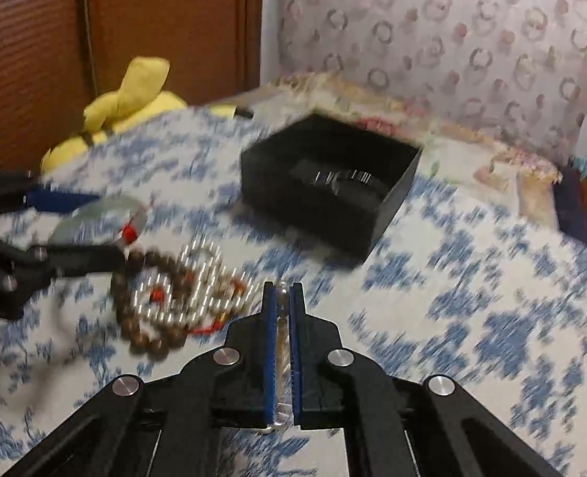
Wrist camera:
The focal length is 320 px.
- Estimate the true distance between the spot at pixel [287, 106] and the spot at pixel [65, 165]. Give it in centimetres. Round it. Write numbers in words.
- ninety-four centimetres
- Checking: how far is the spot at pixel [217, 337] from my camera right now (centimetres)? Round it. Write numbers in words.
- twenty centimetres
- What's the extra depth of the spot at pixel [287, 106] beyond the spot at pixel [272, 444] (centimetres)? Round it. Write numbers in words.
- one hundred centimetres
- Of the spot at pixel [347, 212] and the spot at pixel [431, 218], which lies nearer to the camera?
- the spot at pixel [347, 212]
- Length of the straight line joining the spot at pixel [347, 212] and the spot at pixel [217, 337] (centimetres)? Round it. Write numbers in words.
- thirteen centimetres
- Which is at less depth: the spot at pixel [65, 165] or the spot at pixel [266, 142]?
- the spot at pixel [266, 142]
